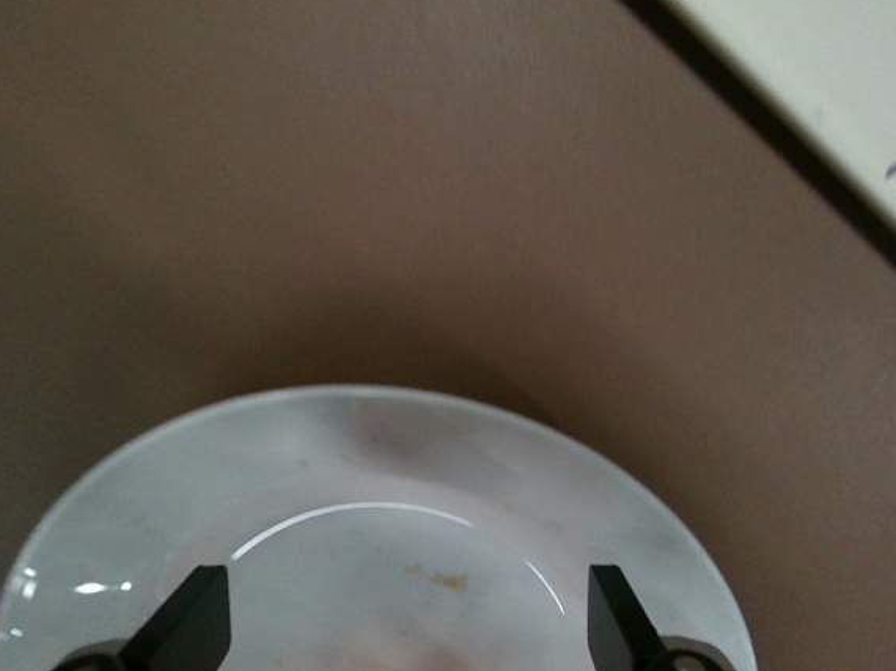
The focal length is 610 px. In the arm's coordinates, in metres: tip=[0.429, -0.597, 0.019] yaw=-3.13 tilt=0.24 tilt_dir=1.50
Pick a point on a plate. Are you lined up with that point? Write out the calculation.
Plate: at (363, 465)
Spot straight below the gripper: (416, 524)
Error right in the picture ≈ -0.014 m
Error up in the picture ≈ 0.023 m
Picture right, in the arm's axes = (cos(yaw), sin(yaw)) = (cos(-3.13), sin(-3.13)) = (-1.000, -0.012)
Picture up, in the arm's axes = (-sin(yaw), cos(yaw)) = (0.012, -1.000)
Move = error right * picture right + error up * picture up = -0.014 * (-1.000, -0.012) + 0.023 * (0.012, -1.000) = (0.014, -0.023) m
Goal = tip + move = (0.429, -0.597) + (0.014, -0.023) = (0.443, -0.620) m
Length of the move = sqrt(0.014^2 + (-0.023)^2) = 0.027 m
Lined up (within 0.02 m)? 0.027 >= 0.02, so no
